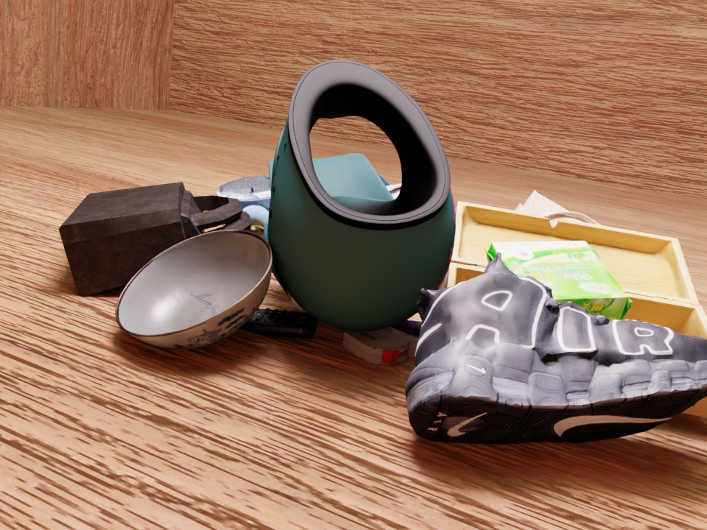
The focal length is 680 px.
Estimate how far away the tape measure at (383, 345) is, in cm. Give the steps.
Edge pixels: (342, 343), (414, 343)
Physical span ≈ 7.1 cm
Apparent span = 414 - 342 = 72 px
Depth = focal length · physical span / apparent span = 680 · 7.1 / 72 = 67.1 cm
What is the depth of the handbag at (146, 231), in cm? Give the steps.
Edge pixels: (73, 282), (240, 204)
Physical span ≈ 22.1 cm
Apparent span = √((240 - 73)² + (282 - 204)²) = 184 px
Depth = focal length · physical span / apparent span = 680 · 22.1 / 184 = 81.7 cm
